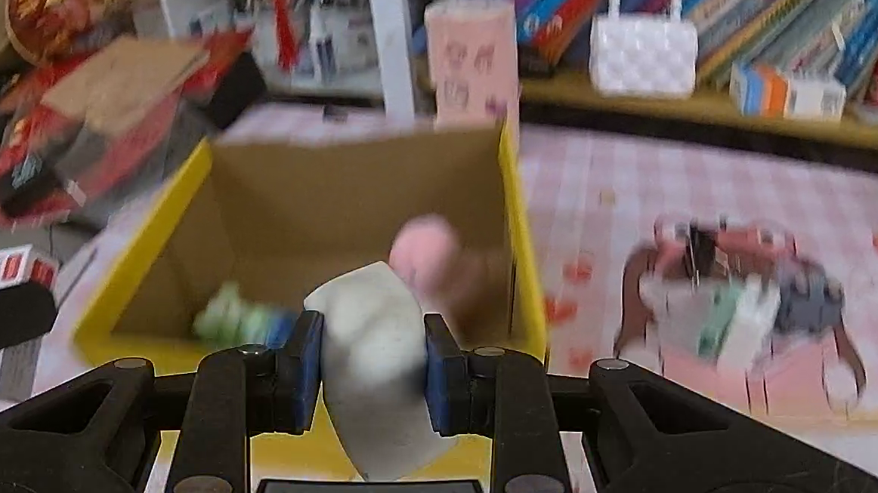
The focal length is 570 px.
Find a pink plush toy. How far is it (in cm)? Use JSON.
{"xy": [444, 275], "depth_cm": 34.8}
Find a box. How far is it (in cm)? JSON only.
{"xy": [280, 220], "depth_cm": 46.7}
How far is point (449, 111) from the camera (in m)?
0.554
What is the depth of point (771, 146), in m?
0.538
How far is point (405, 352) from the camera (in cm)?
12.1
